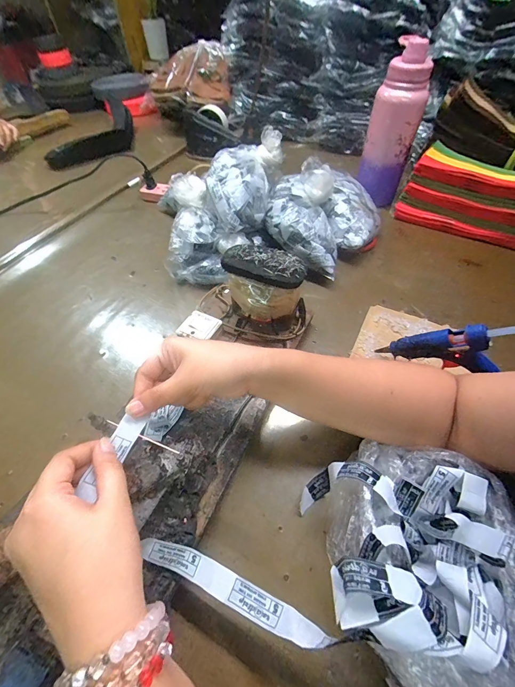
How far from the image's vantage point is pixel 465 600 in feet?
0.687

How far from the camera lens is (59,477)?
0.199m

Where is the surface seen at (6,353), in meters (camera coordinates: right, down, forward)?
(-0.368, 0.015, 0.445)

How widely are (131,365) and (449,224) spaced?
642mm

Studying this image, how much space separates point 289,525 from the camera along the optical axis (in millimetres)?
305

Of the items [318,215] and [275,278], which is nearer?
[275,278]

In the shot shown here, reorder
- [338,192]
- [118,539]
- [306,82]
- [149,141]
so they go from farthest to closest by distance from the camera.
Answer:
[149,141]
[306,82]
[338,192]
[118,539]

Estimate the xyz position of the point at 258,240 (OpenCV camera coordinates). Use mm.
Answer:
(2, -184, 542)

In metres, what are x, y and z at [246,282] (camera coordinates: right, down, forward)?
(-0.014, -0.075, 0.378)

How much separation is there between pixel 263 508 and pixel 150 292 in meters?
0.381

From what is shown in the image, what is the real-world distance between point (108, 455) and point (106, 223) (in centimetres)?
58.5

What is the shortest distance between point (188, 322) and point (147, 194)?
469 mm

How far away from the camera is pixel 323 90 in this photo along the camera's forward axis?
30.81 inches

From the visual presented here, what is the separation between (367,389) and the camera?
0.933 ft

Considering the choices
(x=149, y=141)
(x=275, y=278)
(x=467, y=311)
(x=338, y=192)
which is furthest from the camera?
(x=149, y=141)

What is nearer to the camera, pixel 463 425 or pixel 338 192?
pixel 463 425

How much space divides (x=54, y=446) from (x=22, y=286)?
33.2 centimetres

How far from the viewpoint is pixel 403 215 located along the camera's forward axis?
0.635 meters

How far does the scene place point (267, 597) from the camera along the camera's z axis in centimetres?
23.4

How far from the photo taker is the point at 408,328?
0.450m

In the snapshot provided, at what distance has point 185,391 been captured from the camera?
0.839 feet

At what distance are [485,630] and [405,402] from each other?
0.156 meters

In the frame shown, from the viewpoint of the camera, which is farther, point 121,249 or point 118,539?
point 121,249
